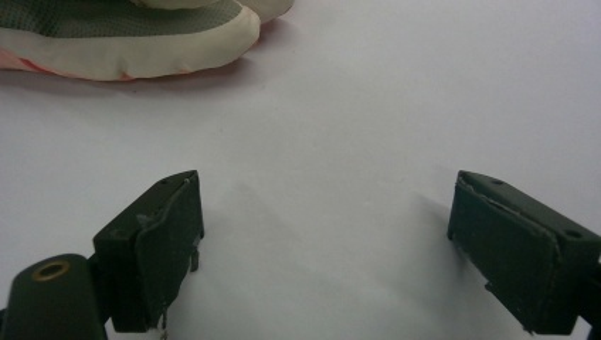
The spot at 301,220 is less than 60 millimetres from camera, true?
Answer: no
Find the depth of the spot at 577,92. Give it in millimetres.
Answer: 132 millimetres
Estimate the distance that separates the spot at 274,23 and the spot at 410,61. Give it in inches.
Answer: 2.7 inches
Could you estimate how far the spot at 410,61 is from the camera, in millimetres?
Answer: 140 millimetres
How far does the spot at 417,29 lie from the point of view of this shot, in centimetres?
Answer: 15.0 centimetres
